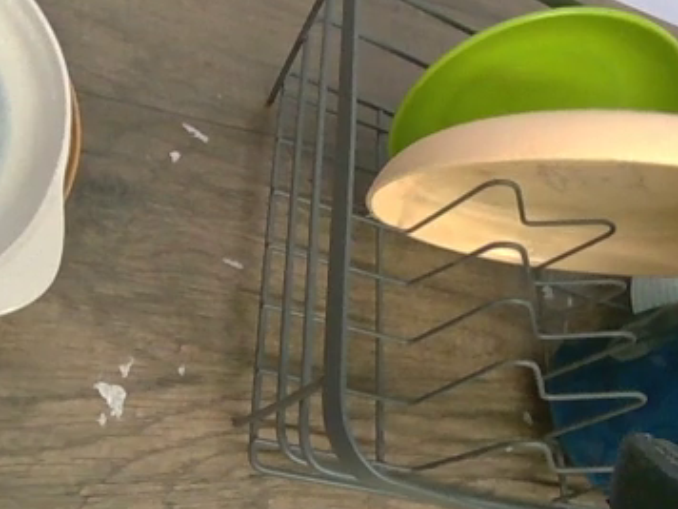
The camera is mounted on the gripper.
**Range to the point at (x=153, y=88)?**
About 14.4 in.

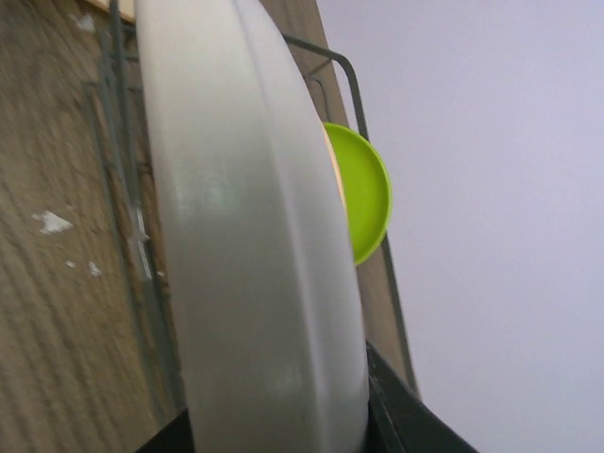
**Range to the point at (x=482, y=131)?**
About 18.7 in.

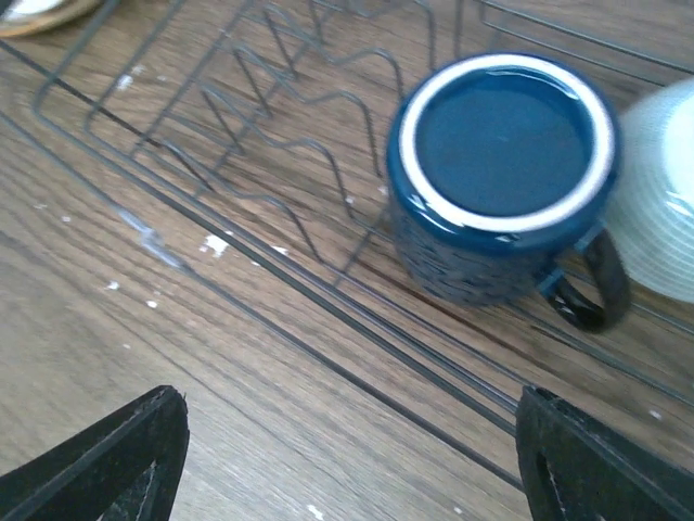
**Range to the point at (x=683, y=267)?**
About 7.1 in.

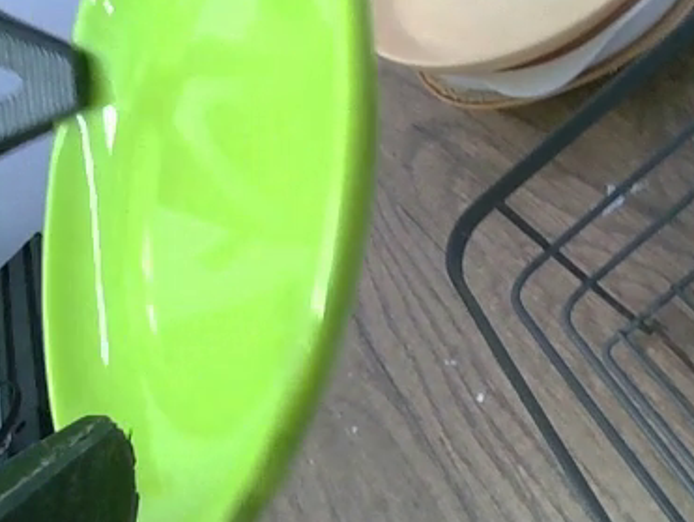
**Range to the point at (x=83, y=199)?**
About 8.1 in.

